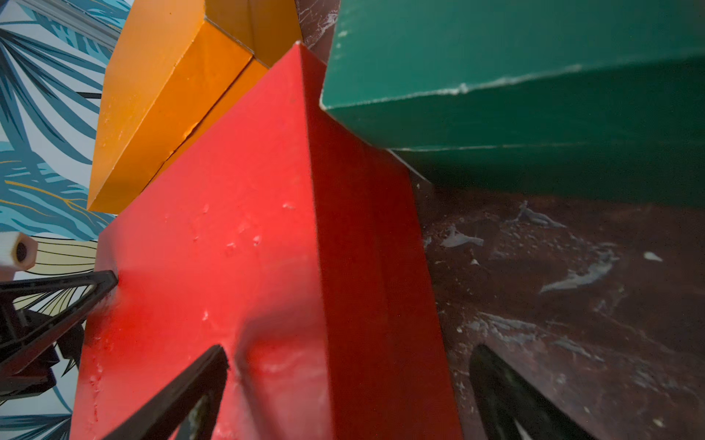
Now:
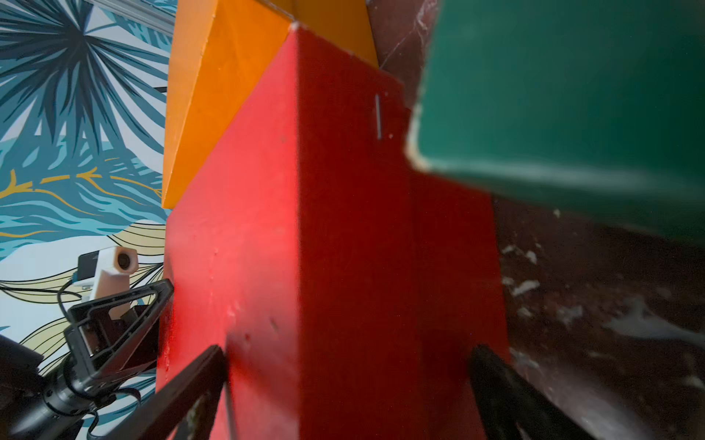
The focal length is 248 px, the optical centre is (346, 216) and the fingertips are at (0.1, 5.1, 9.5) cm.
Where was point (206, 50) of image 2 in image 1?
[179, 63]
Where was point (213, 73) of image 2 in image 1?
[182, 81]
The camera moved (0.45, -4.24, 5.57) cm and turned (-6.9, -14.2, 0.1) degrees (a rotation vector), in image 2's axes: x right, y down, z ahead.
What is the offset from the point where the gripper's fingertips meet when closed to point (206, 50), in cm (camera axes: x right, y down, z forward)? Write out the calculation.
In image 1: (179, 63)
Lens distortion: small
Corrected for the turn = (179, 63) rotated by (6.9, 14.2, -0.1) degrees = (248, 42)
Shift in x = 248 − 206 = 42 px
Pixels from centre = 248 − 346 = -98 px
Depth = (focal length × move right − pixels from centre × move ahead) ÷ shift = (248 × 0.45 − (-98) × 5.57) ÷ 42 = (111.6 − (-545.86)) ÷ 42 = 657.46 ÷ 42 = 15.7 cm
Right of the camera ≈ -8.9 cm
Down from the camera ≈ -9.8 cm
From the fingertips = (right, down, depth) − fingertips = (-8.9, -9.8, 15.7) − (0.1, 5.1, 9.5) = (-9.0, -14.9, 6.2) cm
Is that point where the fingertips would close? no
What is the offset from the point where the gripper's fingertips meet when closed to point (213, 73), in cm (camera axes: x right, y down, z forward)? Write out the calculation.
In image 1: (182, 81)
Lens distortion: small
Corrected for the turn = (182, 81) rotated by (6.9, 14.2, -0.1) degrees = (251, 60)
Shift in x = 251 − 213 = 38 px
Pixels from centre = 251 − 346 = -95 px
Depth = (focal length × move right − pixels from centre × move ahead) ÷ shift = (248 × 0.45 − (-95) × 5.57) ÷ 38 = (111.6 − (-529.15)) ÷ 38 = 640.75 ÷ 38 = 16.9 cm
Right of the camera ≈ -9.1 cm
Down from the camera ≈ -9.1 cm
From the fingertips = (right, down, depth) − fingertips = (-9.1, -9.1, 16.9) − (0.1, 5.1, 9.5) = (-9.2, -14.2, 7.4) cm
Is that point where the fingertips would close? no
